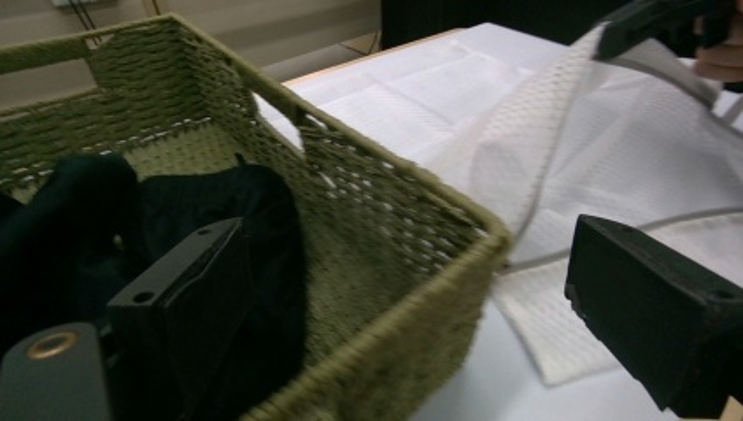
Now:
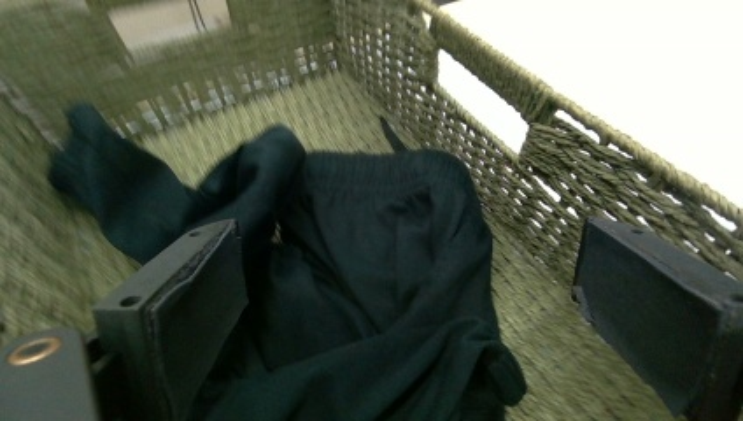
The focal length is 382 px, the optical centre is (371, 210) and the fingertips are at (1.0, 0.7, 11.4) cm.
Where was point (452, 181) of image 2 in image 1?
[255, 184]
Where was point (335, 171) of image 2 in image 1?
[167, 189]
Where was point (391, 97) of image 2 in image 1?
[243, 136]
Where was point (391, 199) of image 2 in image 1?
[213, 205]
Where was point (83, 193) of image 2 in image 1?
out of view
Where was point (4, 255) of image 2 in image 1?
out of view
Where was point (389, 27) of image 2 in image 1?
[221, 78]
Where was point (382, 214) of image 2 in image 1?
[201, 218]
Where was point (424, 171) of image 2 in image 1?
[237, 180]
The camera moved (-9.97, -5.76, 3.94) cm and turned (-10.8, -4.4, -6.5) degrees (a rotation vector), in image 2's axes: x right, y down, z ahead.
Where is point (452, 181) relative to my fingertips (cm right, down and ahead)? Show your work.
Match in image 1: (255, 184)
Lens distortion: small
Corrected for the turn = (255, 184) rotated by (10.8, 4.4, 6.5) degrees = (291, 100)
Shift in x = 291 - 452 = -161 px
Pixels from centre = 291 - 371 = -80 px
Depth = (focal length × move right - pixels from centre × move ahead) / shift = (382 × (-9.97) - (-80) × 3.94) / (-161) = (-3808.54 - (-315.2)) / (-161) = -3493.34 / (-161) = 21.7 cm
Right of the camera = (x - centre x) × depth / focal length = (452 - 371) × 21.7 / 382 = 4.6 cm
Down from the camera = (y - centre y) × depth / focal length = (181 - 210) × 21.7 / 382 = -1.6 cm
Offset = (right, down, depth) - fingertips = (4.6, -1.6, 21.7) - (1.0, 0.7, 11.4) = (3.6, -2.3, 10.3) cm
Between the fingers? no
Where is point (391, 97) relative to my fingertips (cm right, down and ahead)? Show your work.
Match in image 1: (243, 136)
Lens distortion: small
Corrected for the turn = (243, 136) rotated by (10.8, 4.4, 6.5) degrees = (282, 47)
Shift in x = 282 - 391 = -109 px
Pixels from centre = 282 - 371 = -89 px
Depth = (focal length × move right - pixels from centre × move ahead) / shift = (382 × (-9.97) - (-89) × 3.94) / (-109) = (-3808.54 - (-350.66)) / (-109) = -3457.88 / (-109) = 31.7 cm
Right of the camera = (x - centre x) × depth / focal length = (391 - 371) × 31.7 / 382 = 1.7 cm
Down from the camera = (y - centre y) × depth / focal length = (97 - 210) × 31.7 / 382 = -9.4 cm
Offset = (right, down, depth) - fingertips = (1.7, -9.4, 31.7) - (1.0, 0.7, 11.4) = (0.7, -10.1, 20.3) cm
Between the fingers? no
